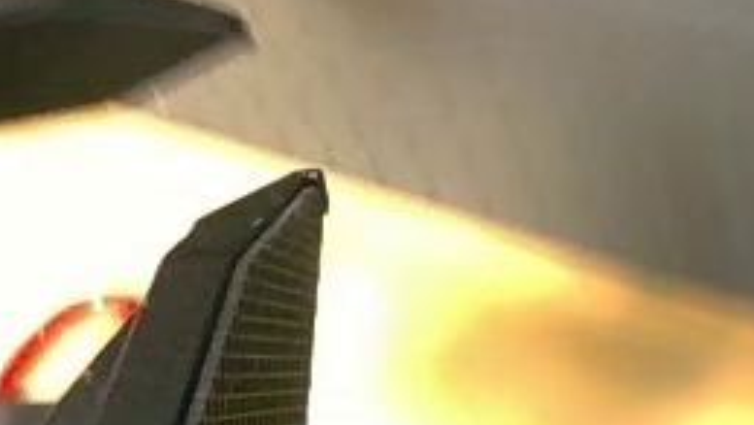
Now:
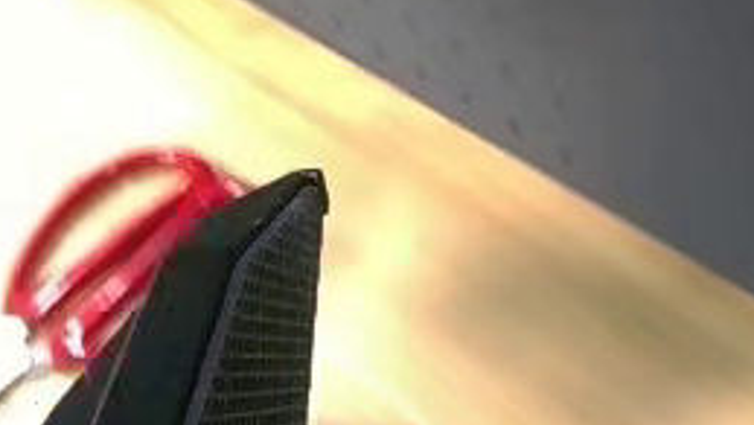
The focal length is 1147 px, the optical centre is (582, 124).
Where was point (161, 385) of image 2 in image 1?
on the gripper
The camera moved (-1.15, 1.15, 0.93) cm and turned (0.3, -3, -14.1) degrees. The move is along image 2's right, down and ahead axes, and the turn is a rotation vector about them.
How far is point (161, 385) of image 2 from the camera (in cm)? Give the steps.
In image 1: it moves with the camera, so can't triangulate
Depth by eye ≈ 8.9 cm
